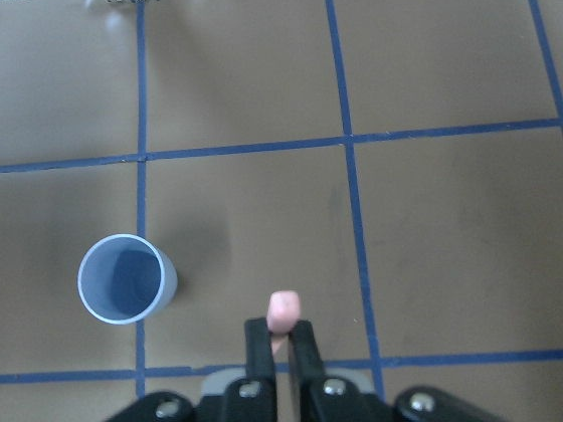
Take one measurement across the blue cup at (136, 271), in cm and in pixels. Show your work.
Actual span ≈ 8.2 cm
Edges: (81, 299), (166, 257)
Apparent span = √((166 - 81)² + (299 - 257)²) = 95 px
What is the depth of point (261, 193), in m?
0.53
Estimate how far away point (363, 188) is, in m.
0.52
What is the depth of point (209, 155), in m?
0.55
